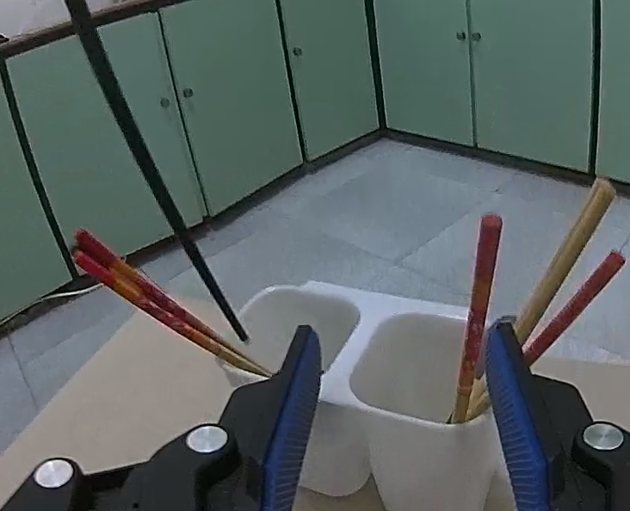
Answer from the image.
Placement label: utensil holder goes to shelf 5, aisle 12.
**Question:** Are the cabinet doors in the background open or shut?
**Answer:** The cabinet doors in the background are shut.

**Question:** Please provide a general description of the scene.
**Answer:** A white holder with two compartments stands on a beige surface, with red-patterned sticks and a plain wooden stick resting in it. Two black gripper fingers with blue pads extend into the foreground. Behind them are a grey tiled floor and a row of green cabinets.

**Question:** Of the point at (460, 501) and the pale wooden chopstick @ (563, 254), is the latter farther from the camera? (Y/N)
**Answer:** N

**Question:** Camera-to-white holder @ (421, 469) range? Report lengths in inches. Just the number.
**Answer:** 9.7

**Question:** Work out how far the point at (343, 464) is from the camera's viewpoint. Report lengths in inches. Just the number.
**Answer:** 11.9

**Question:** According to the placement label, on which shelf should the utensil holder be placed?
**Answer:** The utensil holder should be placed on shelf 5.

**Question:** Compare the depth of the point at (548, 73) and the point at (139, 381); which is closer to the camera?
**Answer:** point at (139, 381)

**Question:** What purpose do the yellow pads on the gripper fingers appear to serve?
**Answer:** The pads are blue, and appear to be for gripping.

